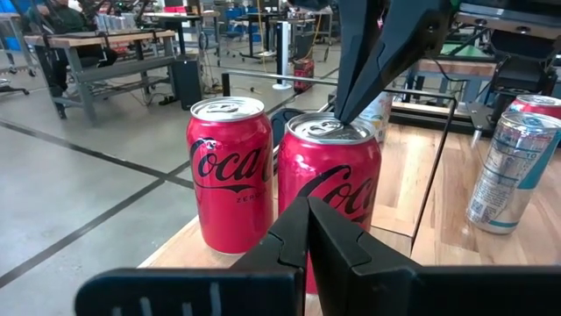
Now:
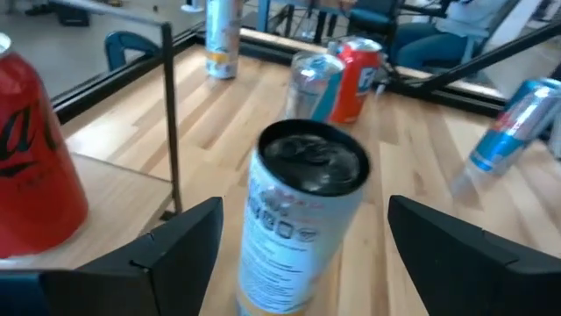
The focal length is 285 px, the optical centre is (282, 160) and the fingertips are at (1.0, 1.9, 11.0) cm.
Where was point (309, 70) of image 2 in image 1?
[526, 128]
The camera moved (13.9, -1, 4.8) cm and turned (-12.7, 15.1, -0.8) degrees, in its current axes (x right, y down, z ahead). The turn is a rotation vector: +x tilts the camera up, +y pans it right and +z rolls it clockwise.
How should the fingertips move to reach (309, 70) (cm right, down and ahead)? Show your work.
In image 1: (526, 128)
Lens distortion: small
Without the rotation = (526, 128) rotated by (12.7, -15.1, 0.8) degrees = (426, 75)
Shift in x = 426 - 309 = 117 px
Pixels from centre = 426 - 282 = 144 px
Depth = (focal length * move right - pixels from centre * move ahead) / shift = (285 * 13.9 - 144 * 4.8) / 117 = (3961.5 - 691.2) / 117 = 3270.3 / 117 = 28.0 cm
Right of the camera = (x - centre x) * depth / focal length = (309 - 282) * 28.0 / 285 = 2.7 cm
Down from the camera = (y - centre y) * depth / focal length = (70 - 160) * 28.0 / 285 = -8.8 cm
Offset = (right, down, depth) - fingertips = (2.7, -8.8, 28.0) - (1.0, 1.9, 11.0) = (1.7, -10.7, 17.0) cm
If I closed now, would that point be between the fingertips? no
